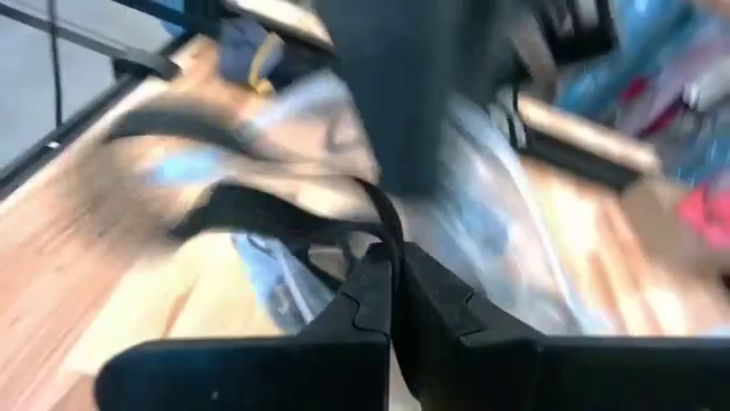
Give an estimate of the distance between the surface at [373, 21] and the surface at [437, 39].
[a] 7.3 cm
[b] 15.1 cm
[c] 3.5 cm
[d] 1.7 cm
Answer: d
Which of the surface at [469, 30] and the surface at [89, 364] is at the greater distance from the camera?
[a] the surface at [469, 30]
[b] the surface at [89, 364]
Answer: b
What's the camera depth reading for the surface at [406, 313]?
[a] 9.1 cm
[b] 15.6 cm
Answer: a
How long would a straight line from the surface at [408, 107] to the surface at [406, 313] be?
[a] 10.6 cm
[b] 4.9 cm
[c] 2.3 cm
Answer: b
